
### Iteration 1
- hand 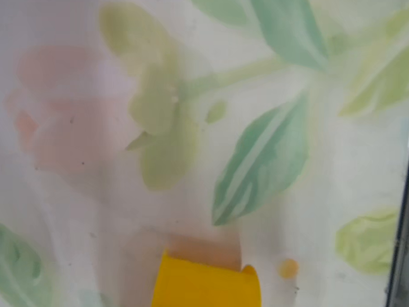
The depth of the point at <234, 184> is 114 mm.
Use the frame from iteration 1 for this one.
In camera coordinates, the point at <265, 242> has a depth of 119 mm.

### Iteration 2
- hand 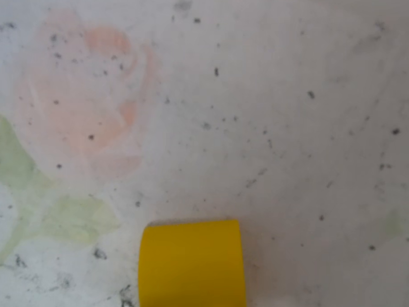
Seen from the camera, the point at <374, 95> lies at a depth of 94 mm.
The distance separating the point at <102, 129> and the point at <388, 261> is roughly 110 mm.
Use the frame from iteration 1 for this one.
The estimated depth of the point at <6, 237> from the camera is 123 mm.

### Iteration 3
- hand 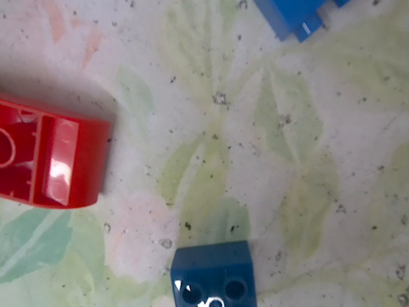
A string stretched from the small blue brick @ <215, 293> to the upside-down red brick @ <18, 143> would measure 93 mm.
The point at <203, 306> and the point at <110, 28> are 107 mm apart.

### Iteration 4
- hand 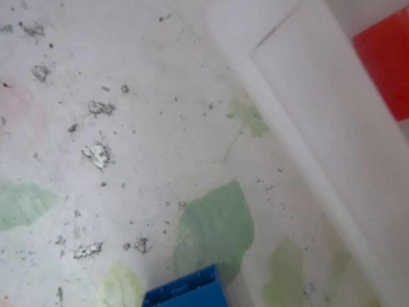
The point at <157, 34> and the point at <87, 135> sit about 45 mm from each other.
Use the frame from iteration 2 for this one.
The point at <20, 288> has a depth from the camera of 115 mm.

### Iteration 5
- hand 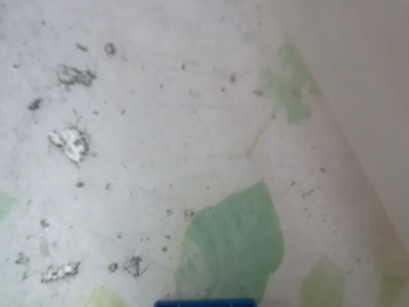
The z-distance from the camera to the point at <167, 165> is 89 mm.

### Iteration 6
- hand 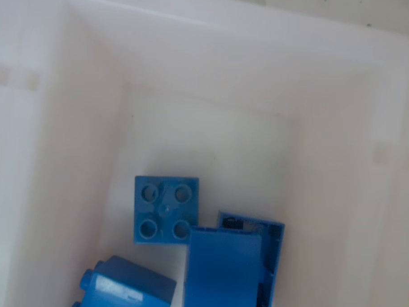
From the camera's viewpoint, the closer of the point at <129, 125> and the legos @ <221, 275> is the legos @ <221, 275>.
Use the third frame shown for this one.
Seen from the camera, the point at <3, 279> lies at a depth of 140 mm.
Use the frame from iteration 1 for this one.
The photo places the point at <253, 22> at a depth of 101 mm.
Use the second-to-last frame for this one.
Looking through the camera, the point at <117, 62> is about 85 mm away.
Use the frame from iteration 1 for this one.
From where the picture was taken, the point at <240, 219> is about 117 mm away.
